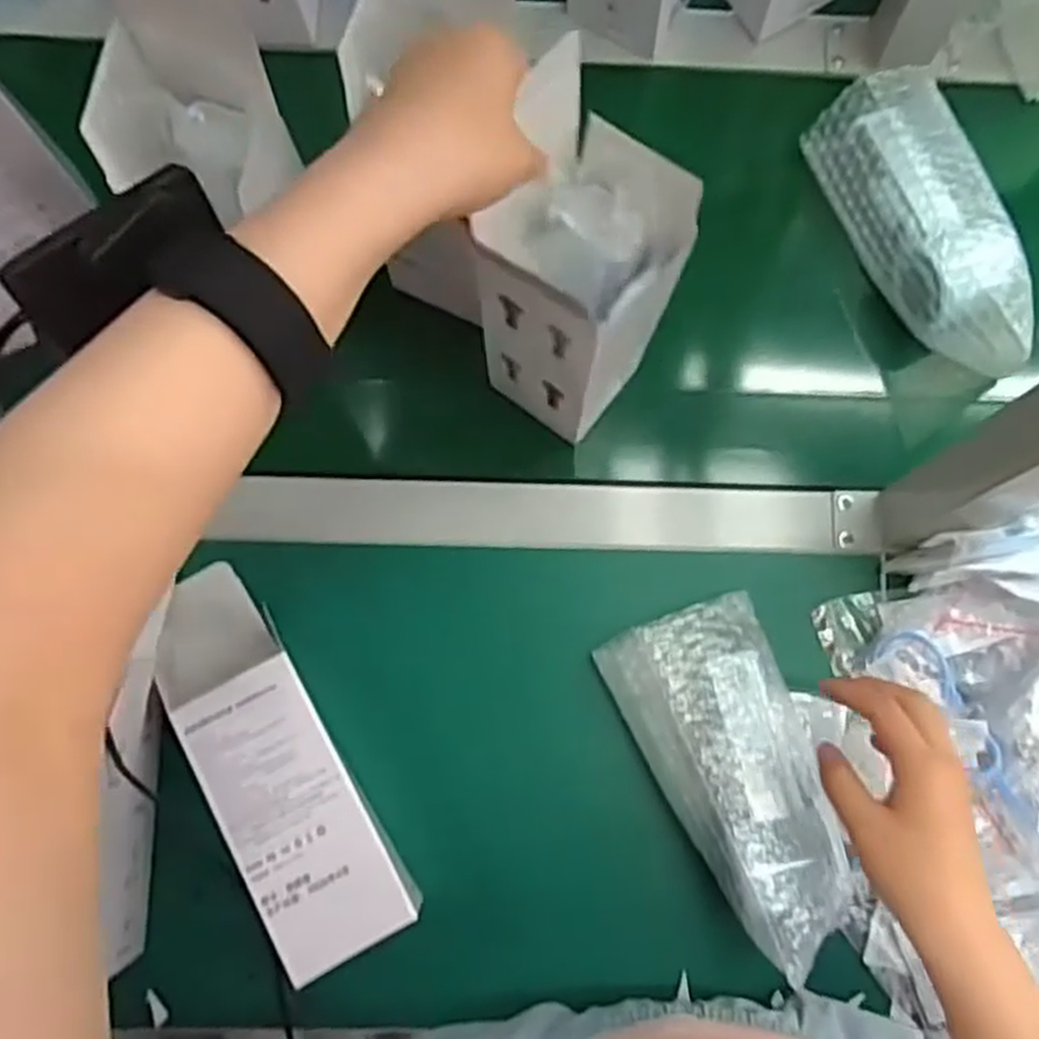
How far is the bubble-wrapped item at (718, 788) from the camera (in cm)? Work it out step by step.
Edges: (628, 629), (804, 982)
Physical size ≈ 23.0 cm
Size in the image = √((804 - 628)² + (982 - 629)²) = 394 px
Focal length ≈ 870 px
Depth = focal length · physical size / size in the image = 870 · 23.0 / 394 = 50.8 cm
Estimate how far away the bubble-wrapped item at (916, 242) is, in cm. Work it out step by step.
Edges: (852, 83), (1007, 378)
Physical size ≈ 21.5 cm
Size in the image = √((1007 - 852)² + (378 - 83)²) = 333 px
Depth = focal length · physical size / size in the image = 870 · 21.5 / 333 = 56.2 cm
